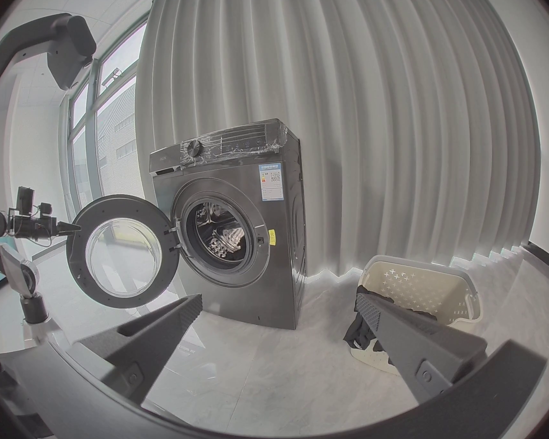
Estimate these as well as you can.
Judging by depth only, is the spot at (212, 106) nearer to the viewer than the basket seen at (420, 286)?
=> no
